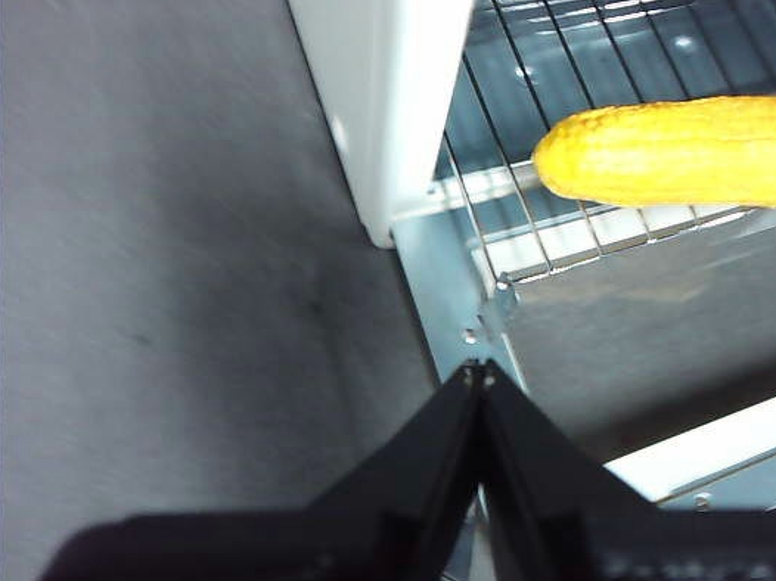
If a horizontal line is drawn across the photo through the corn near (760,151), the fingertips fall below it.
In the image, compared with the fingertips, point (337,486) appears lower.
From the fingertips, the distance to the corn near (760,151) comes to 18.8 cm.
